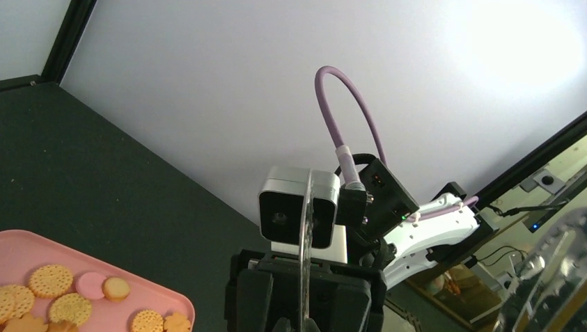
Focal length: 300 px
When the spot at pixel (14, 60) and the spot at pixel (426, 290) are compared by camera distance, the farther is the spot at pixel (426, 290).
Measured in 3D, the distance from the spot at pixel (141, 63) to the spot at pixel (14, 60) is 0.232m.
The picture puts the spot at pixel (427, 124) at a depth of 0.741m.
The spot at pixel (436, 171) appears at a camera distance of 0.793m.
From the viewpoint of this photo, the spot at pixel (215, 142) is 0.787m away.
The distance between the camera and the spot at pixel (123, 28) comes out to 0.686m.
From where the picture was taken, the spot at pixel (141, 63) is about 0.717m away.
